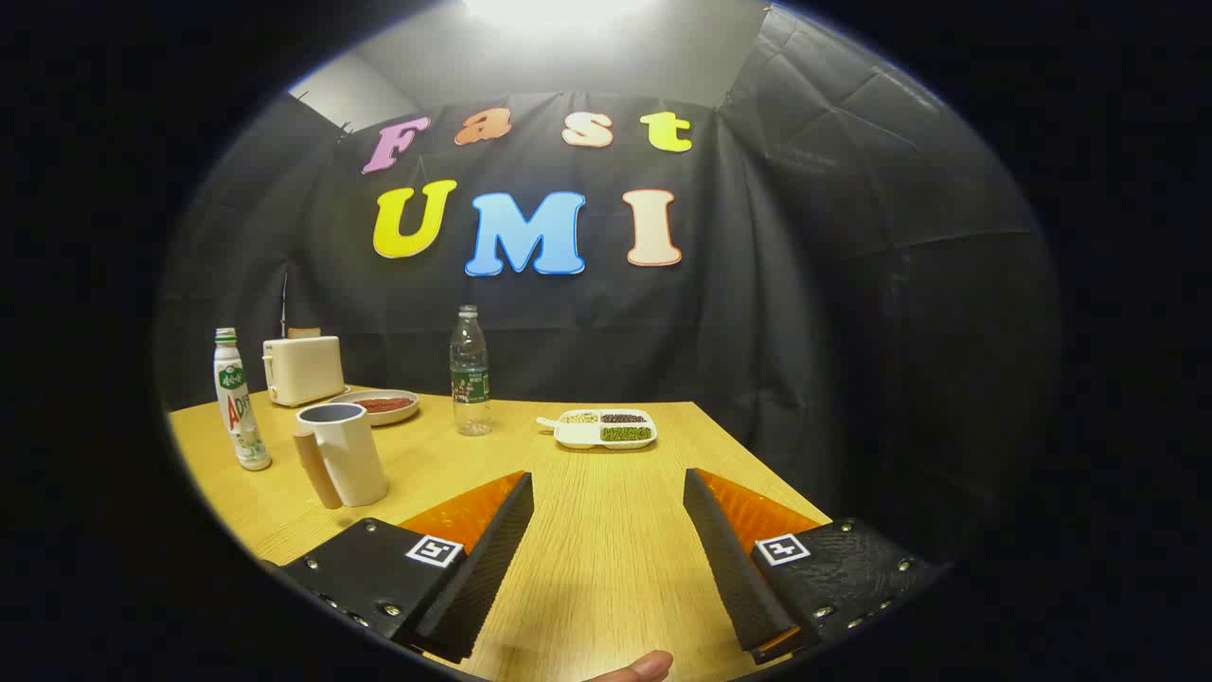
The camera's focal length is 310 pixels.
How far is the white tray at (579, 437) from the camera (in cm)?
45.1
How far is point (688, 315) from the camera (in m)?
0.870
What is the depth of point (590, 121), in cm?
79.7
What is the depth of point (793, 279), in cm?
73.1
